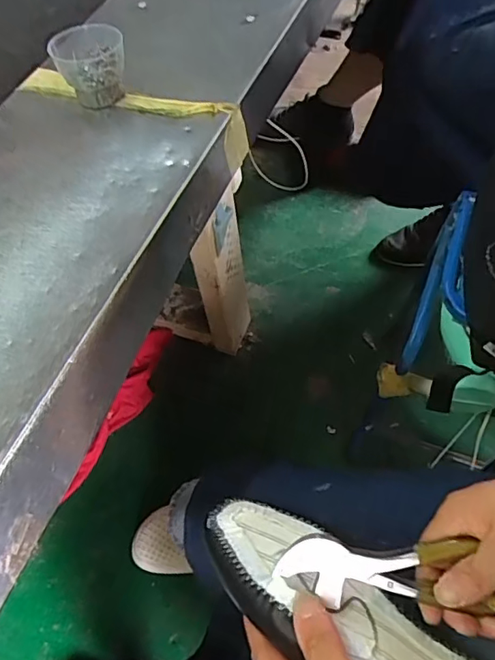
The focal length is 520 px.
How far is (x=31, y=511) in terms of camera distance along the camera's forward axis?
313 mm

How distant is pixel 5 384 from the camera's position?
13.31 inches

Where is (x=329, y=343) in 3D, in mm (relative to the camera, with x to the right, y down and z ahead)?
(176, 30, 1113)

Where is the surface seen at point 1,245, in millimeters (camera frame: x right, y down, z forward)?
(-189, -65, 400)

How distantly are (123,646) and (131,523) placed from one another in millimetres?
193

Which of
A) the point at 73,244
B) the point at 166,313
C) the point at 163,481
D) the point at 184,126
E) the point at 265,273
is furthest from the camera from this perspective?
the point at 265,273

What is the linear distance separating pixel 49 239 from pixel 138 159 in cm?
10.3

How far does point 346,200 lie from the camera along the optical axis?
1.347m

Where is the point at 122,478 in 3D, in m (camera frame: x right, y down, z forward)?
(-0.240, 0.285, 1.000)

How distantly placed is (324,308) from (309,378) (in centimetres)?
17.0

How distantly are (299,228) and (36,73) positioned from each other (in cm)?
87.2

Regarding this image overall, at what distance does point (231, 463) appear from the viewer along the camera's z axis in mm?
1015

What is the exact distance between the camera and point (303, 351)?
1.110 meters

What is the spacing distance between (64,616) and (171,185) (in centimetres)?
81.3

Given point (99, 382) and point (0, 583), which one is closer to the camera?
point (0, 583)

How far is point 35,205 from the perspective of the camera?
1.369ft

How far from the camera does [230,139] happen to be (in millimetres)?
461

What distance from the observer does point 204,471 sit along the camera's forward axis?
101.1 centimetres

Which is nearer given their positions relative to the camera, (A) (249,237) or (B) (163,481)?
(B) (163,481)

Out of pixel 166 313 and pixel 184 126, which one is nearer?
pixel 184 126

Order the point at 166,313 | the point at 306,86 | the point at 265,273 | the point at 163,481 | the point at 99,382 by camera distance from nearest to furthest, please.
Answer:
the point at 99,382
the point at 163,481
the point at 166,313
the point at 265,273
the point at 306,86

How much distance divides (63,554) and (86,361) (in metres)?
0.739

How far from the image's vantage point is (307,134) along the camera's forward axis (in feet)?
4.265
